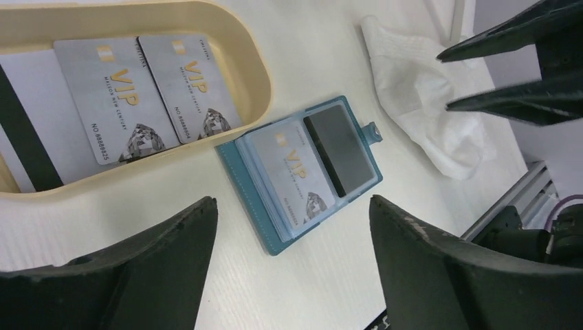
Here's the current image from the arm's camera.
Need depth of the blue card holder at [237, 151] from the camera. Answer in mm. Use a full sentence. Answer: Seen from the camera, the blue card holder at [237, 151] lies at a depth of 244 millimeters.
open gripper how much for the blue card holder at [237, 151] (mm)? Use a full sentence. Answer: In reality, the blue card holder at [237, 151] is 98 millimeters wide.
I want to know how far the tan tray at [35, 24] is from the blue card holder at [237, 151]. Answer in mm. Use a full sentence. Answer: The segment joining the tan tray at [35, 24] and the blue card holder at [237, 151] has a length of 145 millimeters.
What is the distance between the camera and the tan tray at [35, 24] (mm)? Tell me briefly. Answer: The tan tray at [35, 24] sits 172 millimeters from the camera.
